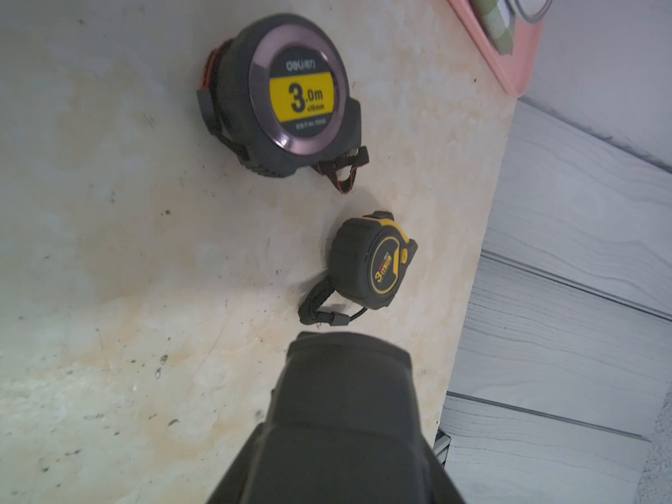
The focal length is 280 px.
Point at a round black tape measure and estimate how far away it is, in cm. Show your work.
Location: (280, 111)
Endpoints: (220, 140), (348, 87)
Apparent span = √((348 - 220)² + (140 - 87)²) = 139 px
True span ≈ 6.3 cm
Depth = focal length × true span / apparent span = 280 × 6.3 / 139 = 12.7 cm
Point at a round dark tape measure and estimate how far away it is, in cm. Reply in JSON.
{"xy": [373, 250], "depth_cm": 18.1}
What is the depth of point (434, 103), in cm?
24.6
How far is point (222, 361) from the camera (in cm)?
16.3
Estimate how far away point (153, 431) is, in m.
0.14
